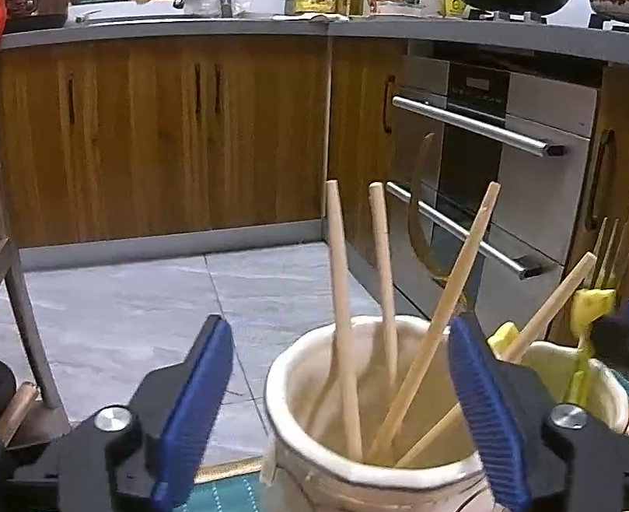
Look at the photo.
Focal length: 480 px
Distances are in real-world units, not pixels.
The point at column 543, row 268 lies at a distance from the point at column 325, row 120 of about 1.023 m.
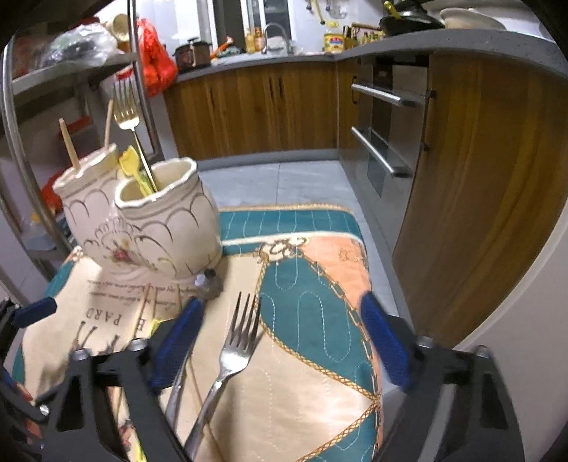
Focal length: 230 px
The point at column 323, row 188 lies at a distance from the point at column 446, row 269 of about 0.995 m.
